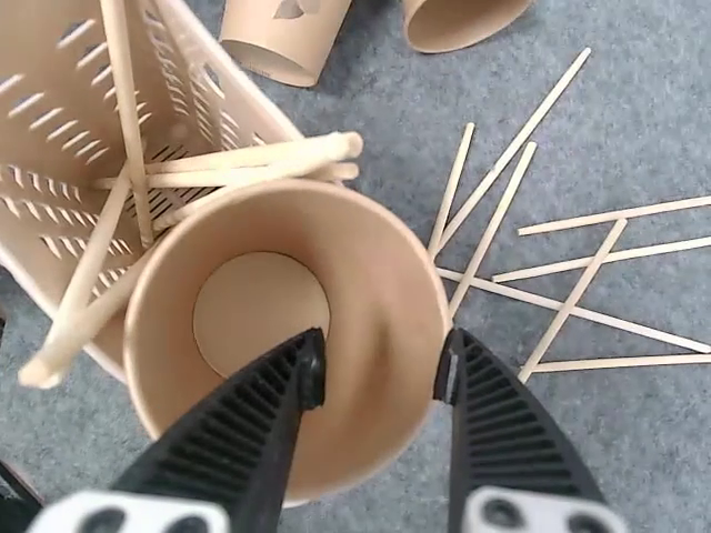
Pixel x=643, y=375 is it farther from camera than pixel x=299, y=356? Yes
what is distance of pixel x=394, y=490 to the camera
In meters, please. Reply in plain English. The camera depth at pixel x=394, y=490 is 0.298 metres.
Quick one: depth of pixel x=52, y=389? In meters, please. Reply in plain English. In camera coordinates, pixel x=52, y=389 has a depth of 0.275 metres.
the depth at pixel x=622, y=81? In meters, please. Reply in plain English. The distance from the camera to pixel x=622, y=81 is 0.314 metres.
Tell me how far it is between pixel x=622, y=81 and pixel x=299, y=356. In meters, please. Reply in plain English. Measured in 3D, the distance from pixel x=622, y=81 to pixel x=299, y=356 is 0.295 metres.
